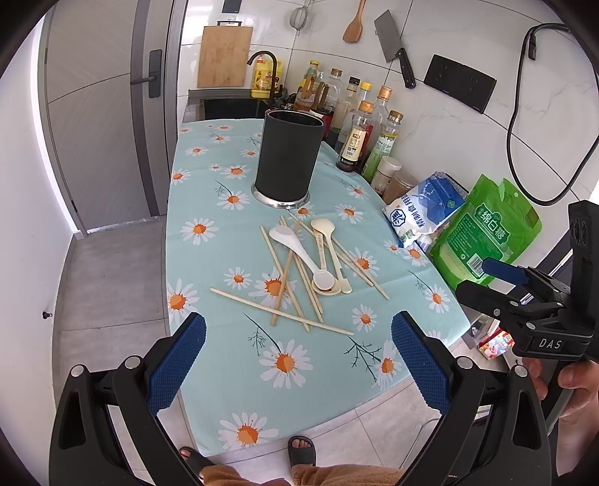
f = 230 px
The distance from the camera to the worktop @ 210,262 comes out to 316 mm.
Of the spot at 334,101 and the spot at 486,182, the camera is farther from the spot at 334,101.
Behind the spot at 215,381, at a greater camera distance, sits the glossy white spoon @ 300,252, by 128 mm.
Measured from the camera, the matte black cylindrical holder @ 288,157 is 359 mm away.
The spot at 494,270 lies at roughly 185 mm from the camera.
The spot at 125,325 lies at a distance from the matte black cylindrical holder @ 288,157 of about 1232 mm.
From the viewpoint of this photo, the spot at 420,124 is 437 mm away.
